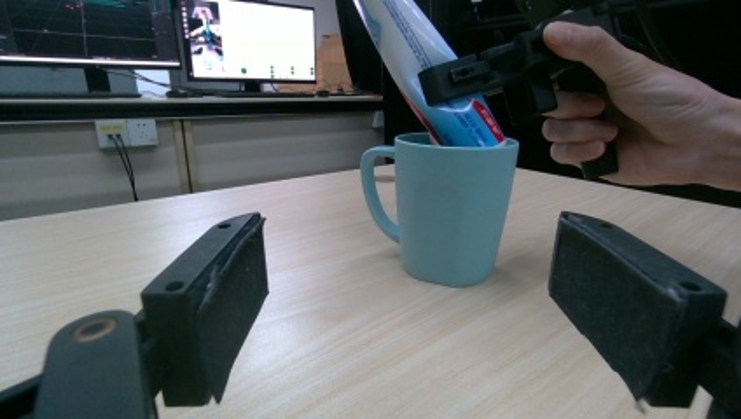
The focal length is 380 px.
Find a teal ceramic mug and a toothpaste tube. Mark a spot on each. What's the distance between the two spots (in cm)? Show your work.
Teal ceramic mug: at (453, 178), depth ≈ 24.2 cm
Toothpaste tube: at (458, 121), depth ≈ 25.7 cm
Offset in the image plane ≈ 4.1 cm
Depth offset = 25.7 - 24.2 = 1.5 cm
Straight-line distance = √(offset in the image plane² + depth offset²) = √(4.1² + 1.5²) = 4.4 cm
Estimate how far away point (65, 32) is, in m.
1.34
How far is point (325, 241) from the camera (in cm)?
34.9
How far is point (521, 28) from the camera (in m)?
1.29
